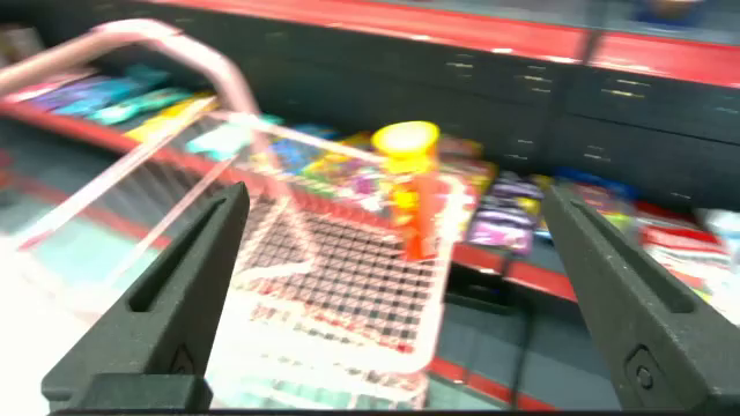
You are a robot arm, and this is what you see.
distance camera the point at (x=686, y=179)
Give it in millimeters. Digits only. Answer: 777
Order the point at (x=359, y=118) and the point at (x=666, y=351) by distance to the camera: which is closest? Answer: point at (x=666, y=351)
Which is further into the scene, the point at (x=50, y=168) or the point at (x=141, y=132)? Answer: point at (x=50, y=168)
